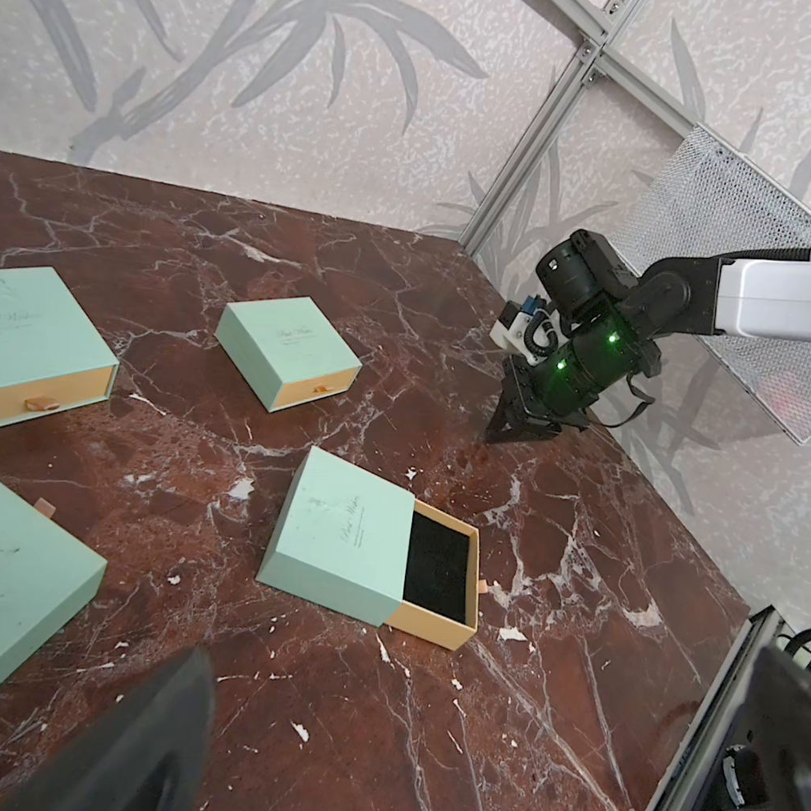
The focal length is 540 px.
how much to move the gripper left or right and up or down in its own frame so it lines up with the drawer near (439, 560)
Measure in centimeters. left: 3.1, then down: 22.9
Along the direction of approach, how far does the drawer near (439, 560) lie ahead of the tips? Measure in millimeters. 258
